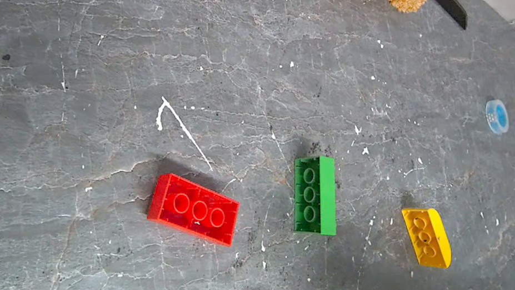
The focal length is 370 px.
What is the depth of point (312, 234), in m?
0.355
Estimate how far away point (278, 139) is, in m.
0.353
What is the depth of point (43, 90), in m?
0.249
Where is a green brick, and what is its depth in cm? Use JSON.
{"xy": [313, 190], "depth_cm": 33.6}
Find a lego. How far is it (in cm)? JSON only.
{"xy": [199, 211], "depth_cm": 27.5}
